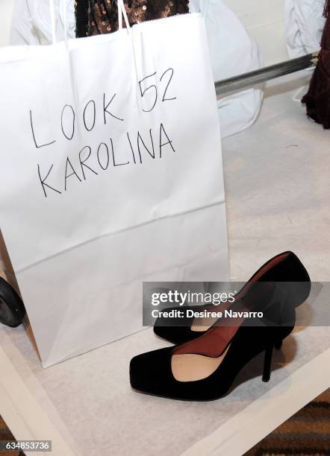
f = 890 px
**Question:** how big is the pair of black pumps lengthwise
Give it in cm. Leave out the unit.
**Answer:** 23.9

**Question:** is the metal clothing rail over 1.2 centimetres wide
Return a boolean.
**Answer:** true

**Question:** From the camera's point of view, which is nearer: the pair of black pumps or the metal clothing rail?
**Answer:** pair of black pumps

